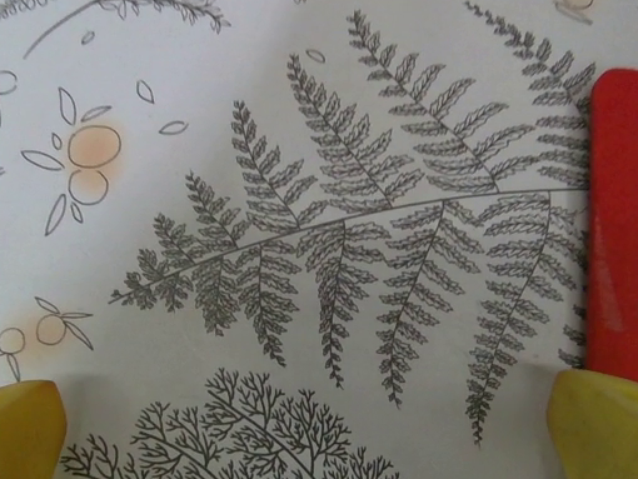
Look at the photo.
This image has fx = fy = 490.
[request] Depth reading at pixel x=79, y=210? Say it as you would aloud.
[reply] four inches
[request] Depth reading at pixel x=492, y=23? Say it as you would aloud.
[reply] five inches
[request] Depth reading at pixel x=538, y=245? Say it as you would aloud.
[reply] four inches
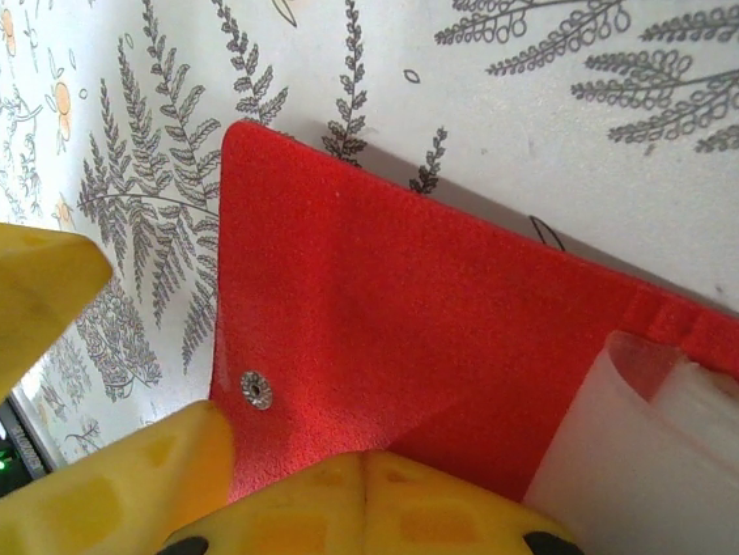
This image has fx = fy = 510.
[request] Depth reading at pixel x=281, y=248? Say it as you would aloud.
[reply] four inches
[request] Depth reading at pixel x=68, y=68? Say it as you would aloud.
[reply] seven inches
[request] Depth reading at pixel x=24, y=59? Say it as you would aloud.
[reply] eight inches
